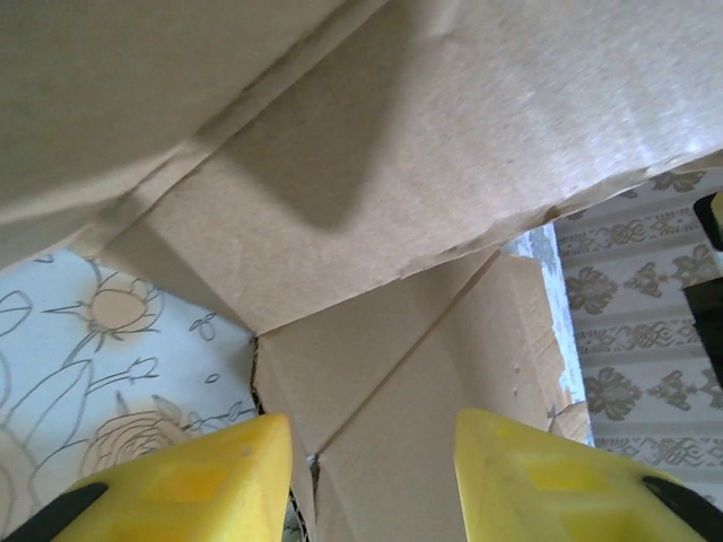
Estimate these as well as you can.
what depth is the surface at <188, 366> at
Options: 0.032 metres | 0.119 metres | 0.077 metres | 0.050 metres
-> 0.119 metres
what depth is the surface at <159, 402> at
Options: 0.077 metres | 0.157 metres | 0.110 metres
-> 0.110 metres
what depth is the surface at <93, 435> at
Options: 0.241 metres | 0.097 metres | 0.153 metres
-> 0.097 metres
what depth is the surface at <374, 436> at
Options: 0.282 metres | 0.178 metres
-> 0.178 metres
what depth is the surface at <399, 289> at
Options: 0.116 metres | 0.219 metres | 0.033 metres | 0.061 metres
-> 0.219 metres
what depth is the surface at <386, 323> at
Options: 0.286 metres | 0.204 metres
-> 0.204 metres
